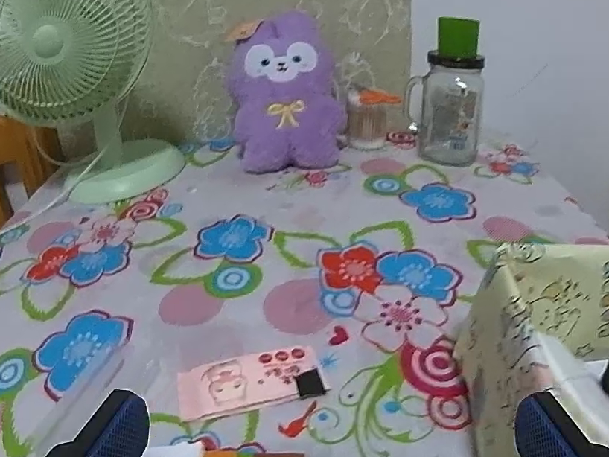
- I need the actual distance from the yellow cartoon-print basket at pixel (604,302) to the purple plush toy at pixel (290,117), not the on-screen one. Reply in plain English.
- My estimate is 16.0 inches.
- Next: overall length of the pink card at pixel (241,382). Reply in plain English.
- Looks like 3.6 inches.
